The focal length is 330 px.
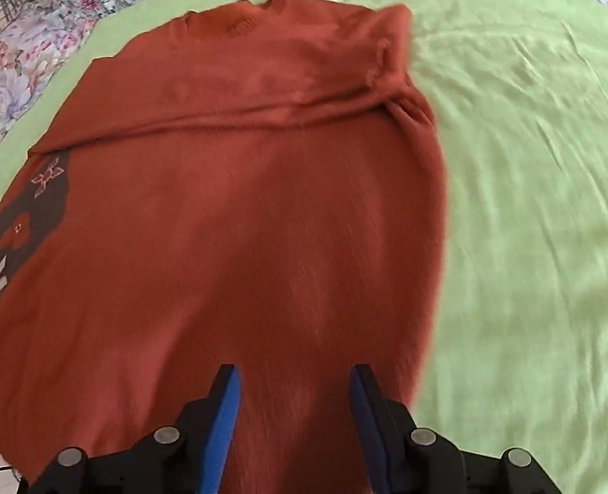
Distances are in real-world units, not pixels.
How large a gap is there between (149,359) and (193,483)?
0.370ft

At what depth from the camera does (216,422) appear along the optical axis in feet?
0.262

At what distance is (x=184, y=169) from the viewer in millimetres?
232

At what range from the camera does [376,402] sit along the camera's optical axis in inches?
3.46

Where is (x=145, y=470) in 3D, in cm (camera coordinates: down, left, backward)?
(4.9, 3.6, -5.6)

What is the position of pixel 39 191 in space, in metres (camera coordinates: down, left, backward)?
(-0.070, 0.283, -0.274)

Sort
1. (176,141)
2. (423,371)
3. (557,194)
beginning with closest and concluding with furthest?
(423,371)
(557,194)
(176,141)

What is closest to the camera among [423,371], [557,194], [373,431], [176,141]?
[373,431]

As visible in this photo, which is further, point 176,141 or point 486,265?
point 176,141

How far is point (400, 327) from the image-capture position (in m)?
0.129

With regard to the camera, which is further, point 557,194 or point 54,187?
point 54,187

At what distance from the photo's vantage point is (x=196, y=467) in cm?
6.3

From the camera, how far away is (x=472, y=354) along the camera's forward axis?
0.391ft

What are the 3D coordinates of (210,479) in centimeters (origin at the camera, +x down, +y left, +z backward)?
(5.6, 2.3, -6.4)

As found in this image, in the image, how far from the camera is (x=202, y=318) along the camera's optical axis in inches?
6.43

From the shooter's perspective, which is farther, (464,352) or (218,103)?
(218,103)

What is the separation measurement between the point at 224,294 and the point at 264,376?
0.052m

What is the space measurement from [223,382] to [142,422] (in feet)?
0.259

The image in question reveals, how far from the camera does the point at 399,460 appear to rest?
66 mm

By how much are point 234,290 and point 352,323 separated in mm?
64

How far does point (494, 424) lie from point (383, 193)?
0.123 m

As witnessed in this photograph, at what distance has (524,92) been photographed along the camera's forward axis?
8.03 inches

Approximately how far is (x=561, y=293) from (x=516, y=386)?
51mm
